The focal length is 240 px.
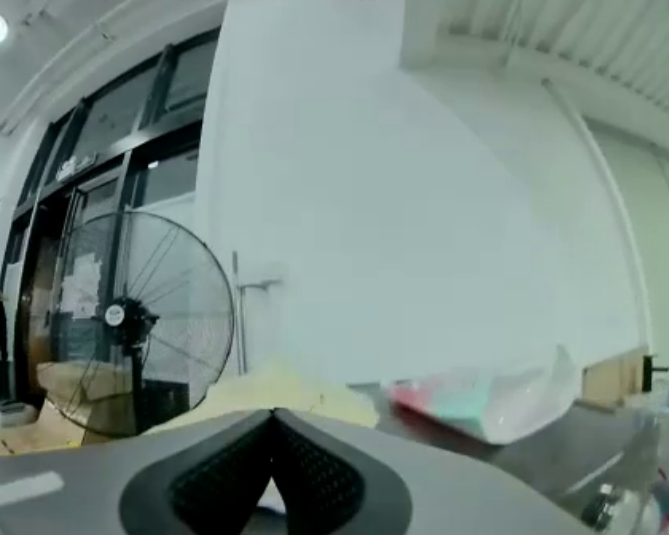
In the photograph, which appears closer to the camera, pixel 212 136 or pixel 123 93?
pixel 212 136

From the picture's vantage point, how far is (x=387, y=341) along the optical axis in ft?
2.844

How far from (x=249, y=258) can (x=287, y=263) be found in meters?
0.165

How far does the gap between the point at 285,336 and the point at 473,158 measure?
1.156 m

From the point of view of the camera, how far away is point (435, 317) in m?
0.889

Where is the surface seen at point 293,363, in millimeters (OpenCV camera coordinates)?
(-142, 358, 842)

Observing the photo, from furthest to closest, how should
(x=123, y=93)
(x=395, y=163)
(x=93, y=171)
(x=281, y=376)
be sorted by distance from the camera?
(x=123, y=93) > (x=93, y=171) > (x=395, y=163) > (x=281, y=376)

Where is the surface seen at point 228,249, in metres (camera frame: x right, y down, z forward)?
(-0.446, -0.086, 0.963)

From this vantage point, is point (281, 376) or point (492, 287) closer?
point (281, 376)

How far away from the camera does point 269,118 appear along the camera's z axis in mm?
1155

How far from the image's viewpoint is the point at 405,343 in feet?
2.837

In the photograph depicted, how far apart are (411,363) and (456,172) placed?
32.68 inches

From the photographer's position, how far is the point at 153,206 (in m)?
1.423

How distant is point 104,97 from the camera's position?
6.798 feet

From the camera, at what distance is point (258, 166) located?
107.2 centimetres

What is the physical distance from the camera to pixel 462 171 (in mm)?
1051

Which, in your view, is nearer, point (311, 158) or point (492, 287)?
point (492, 287)

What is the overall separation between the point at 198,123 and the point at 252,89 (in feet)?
1.939

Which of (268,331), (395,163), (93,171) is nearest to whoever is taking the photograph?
(268,331)

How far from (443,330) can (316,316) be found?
47.8 cm

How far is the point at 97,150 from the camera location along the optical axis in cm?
175.8

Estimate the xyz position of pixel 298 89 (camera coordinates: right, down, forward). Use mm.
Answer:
(-153, -998, 1208)

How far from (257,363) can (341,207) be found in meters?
0.711
